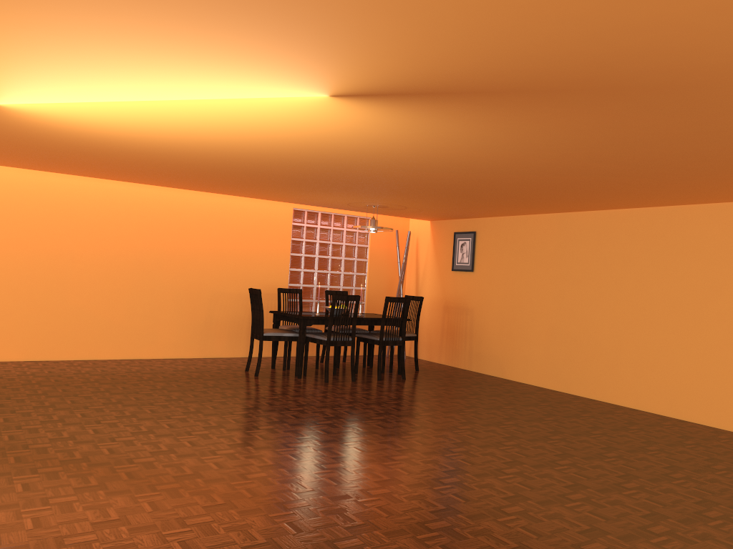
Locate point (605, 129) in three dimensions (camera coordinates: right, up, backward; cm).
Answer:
(108, 66, -288)

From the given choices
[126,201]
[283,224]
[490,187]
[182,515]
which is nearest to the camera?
[182,515]

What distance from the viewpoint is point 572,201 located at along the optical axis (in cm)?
529

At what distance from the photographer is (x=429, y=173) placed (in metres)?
4.36

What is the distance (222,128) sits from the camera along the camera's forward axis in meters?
3.36

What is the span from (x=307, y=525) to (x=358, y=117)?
70.3 inches

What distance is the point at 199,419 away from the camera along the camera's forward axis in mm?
4050

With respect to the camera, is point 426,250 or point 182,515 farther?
point 426,250

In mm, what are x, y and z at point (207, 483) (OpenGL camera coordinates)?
(-717, -942, -2856)

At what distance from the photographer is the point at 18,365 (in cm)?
559

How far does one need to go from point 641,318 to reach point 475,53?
13.2ft

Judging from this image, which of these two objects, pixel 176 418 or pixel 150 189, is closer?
pixel 176 418

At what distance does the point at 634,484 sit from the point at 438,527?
4.30 feet

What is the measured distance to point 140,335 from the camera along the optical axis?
21.0 feet

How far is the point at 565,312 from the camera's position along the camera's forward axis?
19.8 feet

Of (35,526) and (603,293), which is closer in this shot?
(35,526)

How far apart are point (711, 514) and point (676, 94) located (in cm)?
188

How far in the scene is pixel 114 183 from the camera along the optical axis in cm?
623

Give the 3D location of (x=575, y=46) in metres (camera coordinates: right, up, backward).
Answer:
(0.63, 0.69, -1.93)

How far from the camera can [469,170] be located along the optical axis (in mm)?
4156

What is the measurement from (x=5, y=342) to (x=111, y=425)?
269 centimetres

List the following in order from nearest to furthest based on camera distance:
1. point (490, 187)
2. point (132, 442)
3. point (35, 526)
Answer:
point (35, 526) < point (132, 442) < point (490, 187)

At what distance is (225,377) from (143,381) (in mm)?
735
